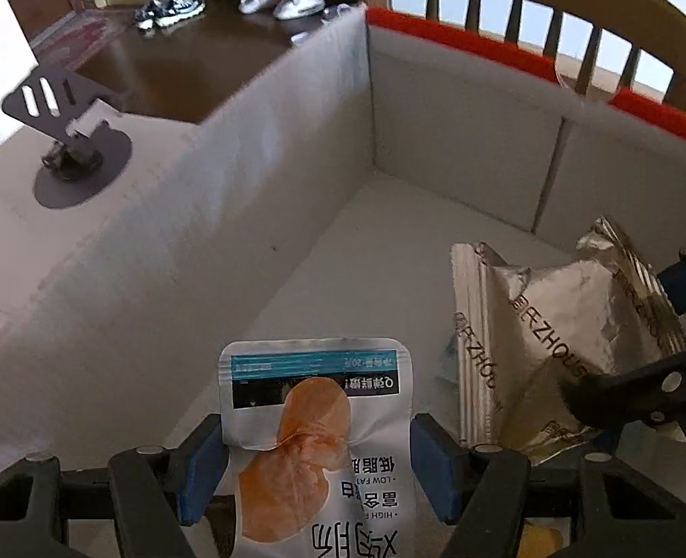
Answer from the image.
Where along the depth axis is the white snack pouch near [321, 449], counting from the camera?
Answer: 14.1 cm
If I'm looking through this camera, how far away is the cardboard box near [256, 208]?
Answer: 20.9 cm
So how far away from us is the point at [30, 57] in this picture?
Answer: 90.8 cm
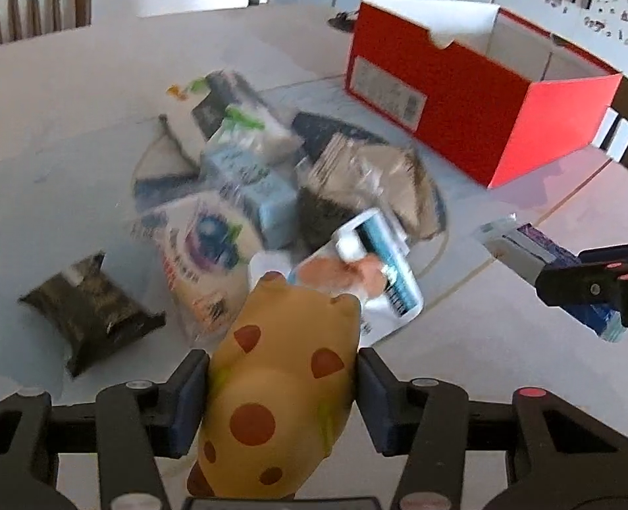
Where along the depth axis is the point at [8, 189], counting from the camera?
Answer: 31.9 cm
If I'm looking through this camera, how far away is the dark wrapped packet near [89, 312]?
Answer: 22.2 cm
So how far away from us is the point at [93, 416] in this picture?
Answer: 9.0 cm
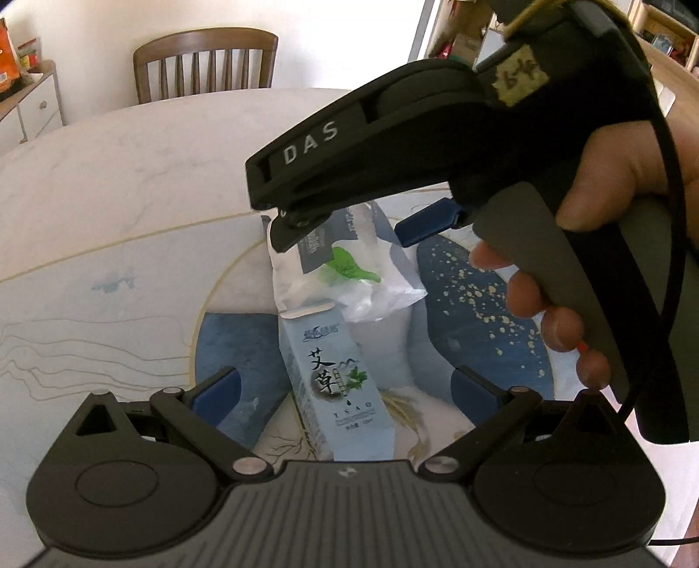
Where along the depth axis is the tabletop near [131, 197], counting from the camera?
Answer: 23.5 cm
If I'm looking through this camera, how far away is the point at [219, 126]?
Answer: 32.9 cm
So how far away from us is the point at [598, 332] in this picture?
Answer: 9.7 cm
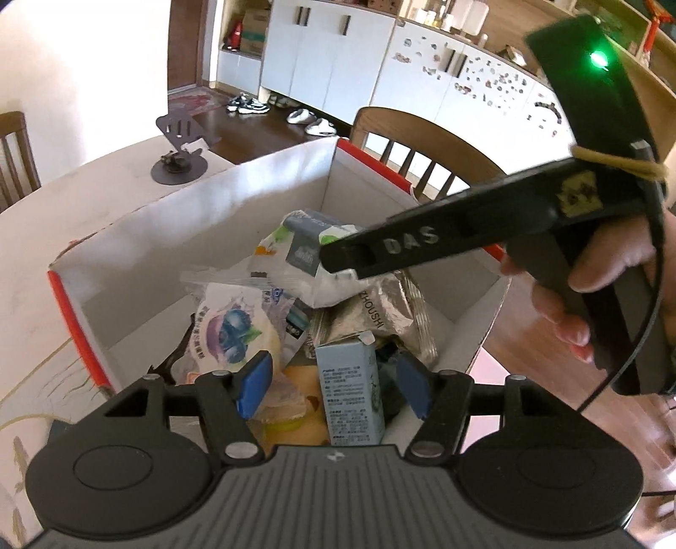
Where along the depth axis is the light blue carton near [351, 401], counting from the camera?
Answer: 18.3 cm
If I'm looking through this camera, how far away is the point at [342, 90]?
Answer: 179.1 cm
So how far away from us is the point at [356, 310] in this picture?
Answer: 24.3 cm
